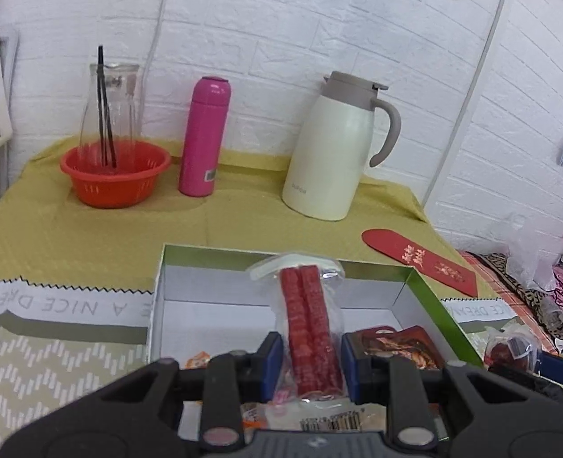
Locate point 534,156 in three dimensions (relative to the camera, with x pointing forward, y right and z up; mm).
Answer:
(761, 737, 238)

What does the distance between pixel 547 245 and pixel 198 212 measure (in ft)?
4.153

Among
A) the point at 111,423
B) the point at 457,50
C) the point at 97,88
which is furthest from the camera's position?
the point at 457,50

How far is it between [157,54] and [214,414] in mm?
584

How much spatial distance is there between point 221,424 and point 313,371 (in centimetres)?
7.2

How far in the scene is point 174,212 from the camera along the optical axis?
473 mm

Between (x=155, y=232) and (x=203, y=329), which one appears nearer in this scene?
(x=203, y=329)

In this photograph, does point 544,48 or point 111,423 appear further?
point 544,48

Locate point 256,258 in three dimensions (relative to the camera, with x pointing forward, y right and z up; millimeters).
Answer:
(313, -24, -28)

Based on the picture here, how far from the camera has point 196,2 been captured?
17.97 inches

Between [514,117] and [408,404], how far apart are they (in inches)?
35.85

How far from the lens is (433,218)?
0.799 metres

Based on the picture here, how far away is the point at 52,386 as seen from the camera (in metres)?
0.198

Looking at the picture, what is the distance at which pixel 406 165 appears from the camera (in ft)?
2.314

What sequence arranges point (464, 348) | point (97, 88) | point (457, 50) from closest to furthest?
point (464, 348) → point (97, 88) → point (457, 50)

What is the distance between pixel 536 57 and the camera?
23.43 inches

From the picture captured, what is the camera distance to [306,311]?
14.8 centimetres

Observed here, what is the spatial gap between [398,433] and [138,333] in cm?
27.3

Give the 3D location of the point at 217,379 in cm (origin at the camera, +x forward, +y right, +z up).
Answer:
(8.1, -1.8, -3.9)

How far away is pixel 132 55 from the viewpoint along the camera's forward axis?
0.479 meters

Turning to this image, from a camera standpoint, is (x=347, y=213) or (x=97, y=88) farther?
(x=347, y=213)

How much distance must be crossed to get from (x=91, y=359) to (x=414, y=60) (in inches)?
28.10

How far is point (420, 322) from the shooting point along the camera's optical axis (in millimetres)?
332
